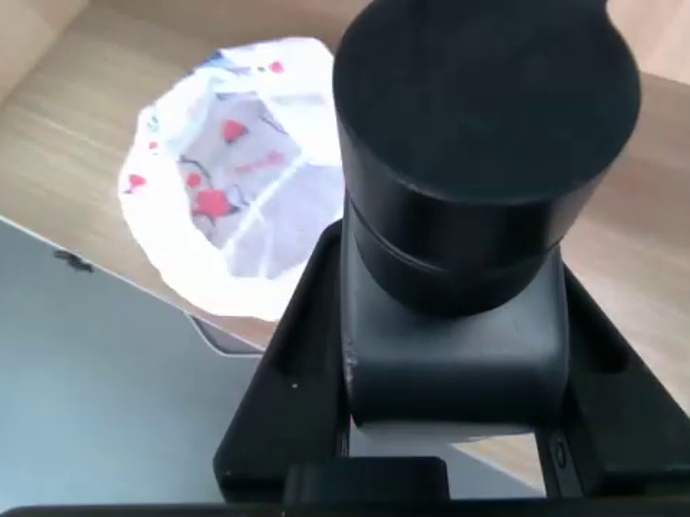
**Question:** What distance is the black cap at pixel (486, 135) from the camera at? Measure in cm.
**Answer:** About 4.8 cm.

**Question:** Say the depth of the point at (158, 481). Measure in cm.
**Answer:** About 113.7 cm.

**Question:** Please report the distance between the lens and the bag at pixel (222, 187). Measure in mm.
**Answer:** About 549 mm.

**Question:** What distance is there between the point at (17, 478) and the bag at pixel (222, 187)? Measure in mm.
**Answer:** About 1098 mm.

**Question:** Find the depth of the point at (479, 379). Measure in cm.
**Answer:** About 7.6 cm.

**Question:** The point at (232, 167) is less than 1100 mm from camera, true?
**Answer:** Yes.

